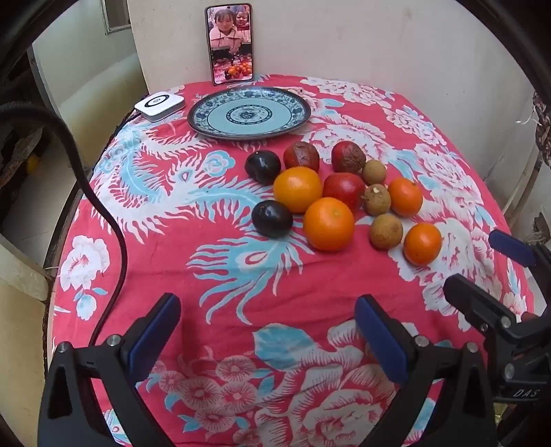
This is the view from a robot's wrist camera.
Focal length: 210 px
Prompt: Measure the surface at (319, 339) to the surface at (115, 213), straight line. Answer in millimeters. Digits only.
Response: 195

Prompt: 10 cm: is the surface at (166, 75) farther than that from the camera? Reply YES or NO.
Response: YES

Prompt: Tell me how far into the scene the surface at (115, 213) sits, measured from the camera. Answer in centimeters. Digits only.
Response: 15.8

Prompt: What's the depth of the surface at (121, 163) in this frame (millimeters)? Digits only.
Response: 192

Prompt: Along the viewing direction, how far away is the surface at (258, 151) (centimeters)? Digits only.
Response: 16.0

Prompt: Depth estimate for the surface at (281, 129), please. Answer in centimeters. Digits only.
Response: 20.2

